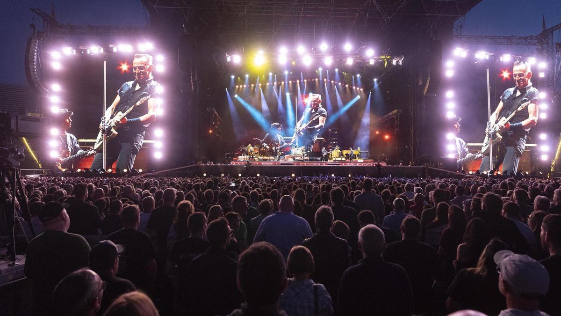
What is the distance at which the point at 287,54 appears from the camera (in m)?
19.9

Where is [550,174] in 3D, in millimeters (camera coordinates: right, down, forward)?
(17002, 1029, 22016)

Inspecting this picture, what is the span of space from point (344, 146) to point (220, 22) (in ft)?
55.7

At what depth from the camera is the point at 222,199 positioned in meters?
6.32

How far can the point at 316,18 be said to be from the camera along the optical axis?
70.9ft

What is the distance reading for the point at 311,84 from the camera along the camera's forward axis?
3170cm

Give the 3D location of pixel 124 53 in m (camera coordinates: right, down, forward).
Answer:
(-9.54, -6.41, 21.44)

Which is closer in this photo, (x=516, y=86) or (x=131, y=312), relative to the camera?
(x=131, y=312)

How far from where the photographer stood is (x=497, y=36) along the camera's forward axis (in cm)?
2338

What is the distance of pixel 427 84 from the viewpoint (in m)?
20.7

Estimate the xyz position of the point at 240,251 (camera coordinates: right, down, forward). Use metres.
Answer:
(-0.48, 1.13, 4.22)

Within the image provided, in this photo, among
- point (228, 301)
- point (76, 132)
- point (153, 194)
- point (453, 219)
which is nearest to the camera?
point (228, 301)

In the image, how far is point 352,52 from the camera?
2208 centimetres

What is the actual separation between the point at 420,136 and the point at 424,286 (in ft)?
63.8

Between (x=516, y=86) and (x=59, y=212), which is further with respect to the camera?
(x=516, y=86)

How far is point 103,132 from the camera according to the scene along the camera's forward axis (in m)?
21.2

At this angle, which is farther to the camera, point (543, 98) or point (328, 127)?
point (328, 127)

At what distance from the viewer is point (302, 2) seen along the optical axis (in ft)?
63.1

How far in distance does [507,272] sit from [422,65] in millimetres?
21480

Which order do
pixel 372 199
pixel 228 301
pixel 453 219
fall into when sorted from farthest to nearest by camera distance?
1. pixel 372 199
2. pixel 453 219
3. pixel 228 301

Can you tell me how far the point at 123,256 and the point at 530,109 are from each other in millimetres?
26042

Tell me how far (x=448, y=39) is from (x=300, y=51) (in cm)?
908

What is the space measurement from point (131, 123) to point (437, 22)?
1898cm
